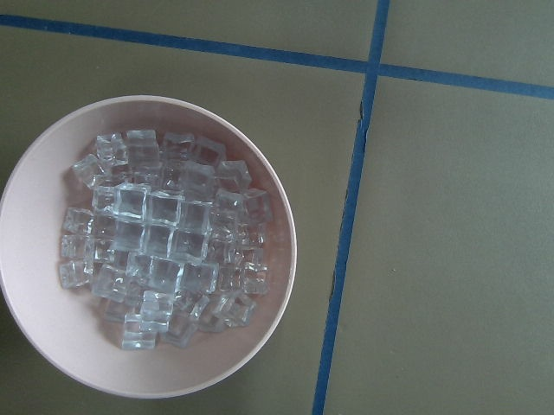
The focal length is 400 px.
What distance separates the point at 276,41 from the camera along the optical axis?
1.134 ft

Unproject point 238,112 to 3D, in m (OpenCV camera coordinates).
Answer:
(-0.035, -0.082, 0.351)

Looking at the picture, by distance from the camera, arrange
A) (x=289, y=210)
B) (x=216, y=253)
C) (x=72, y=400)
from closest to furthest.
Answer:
(x=289, y=210) → (x=216, y=253) → (x=72, y=400)

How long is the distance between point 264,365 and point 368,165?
202 millimetres

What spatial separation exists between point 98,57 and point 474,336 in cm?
41.5

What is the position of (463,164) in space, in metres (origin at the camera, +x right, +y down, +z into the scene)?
(0.160, -0.036, 0.345)

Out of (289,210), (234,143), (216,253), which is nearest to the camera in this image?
(289,210)

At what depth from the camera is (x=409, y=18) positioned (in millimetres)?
339

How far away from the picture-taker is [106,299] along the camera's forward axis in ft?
1.045

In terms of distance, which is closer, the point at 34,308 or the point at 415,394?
the point at 34,308

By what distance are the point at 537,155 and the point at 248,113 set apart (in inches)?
9.87

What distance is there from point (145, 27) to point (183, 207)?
0.173 m

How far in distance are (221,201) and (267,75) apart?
0.124 metres

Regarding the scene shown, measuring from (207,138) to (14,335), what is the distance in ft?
0.874

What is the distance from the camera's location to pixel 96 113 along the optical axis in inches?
10.45

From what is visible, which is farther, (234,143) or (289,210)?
(234,143)

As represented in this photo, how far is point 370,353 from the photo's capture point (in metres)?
0.359

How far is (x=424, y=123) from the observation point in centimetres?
34.4

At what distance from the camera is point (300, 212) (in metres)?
0.353

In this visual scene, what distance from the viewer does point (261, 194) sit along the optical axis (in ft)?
0.996

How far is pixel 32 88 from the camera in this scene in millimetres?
358

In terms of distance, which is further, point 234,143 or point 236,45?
point 236,45

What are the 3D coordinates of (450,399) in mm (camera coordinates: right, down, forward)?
(155, 174, 358)
